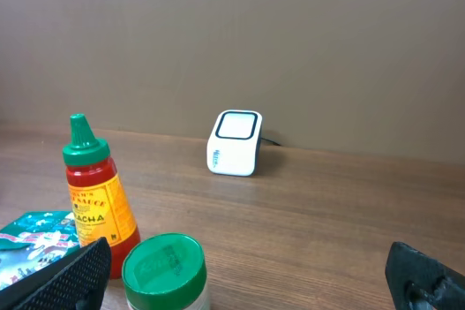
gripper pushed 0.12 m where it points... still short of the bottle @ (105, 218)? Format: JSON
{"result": true}
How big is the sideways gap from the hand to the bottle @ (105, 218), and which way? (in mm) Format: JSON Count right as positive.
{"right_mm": -144}
